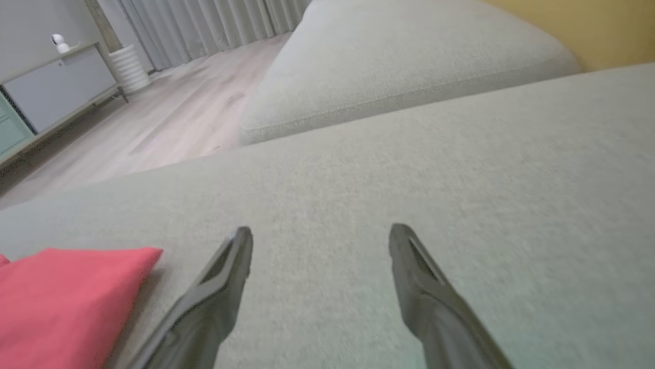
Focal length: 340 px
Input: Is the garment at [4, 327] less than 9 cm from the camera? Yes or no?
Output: no
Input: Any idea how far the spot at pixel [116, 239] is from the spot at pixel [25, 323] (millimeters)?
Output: 109 mm
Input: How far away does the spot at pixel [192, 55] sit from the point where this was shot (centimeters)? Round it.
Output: 358 cm
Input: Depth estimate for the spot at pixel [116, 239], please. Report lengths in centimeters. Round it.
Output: 28 cm
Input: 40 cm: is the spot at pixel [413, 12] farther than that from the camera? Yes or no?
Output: yes
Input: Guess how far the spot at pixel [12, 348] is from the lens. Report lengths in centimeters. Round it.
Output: 17 cm
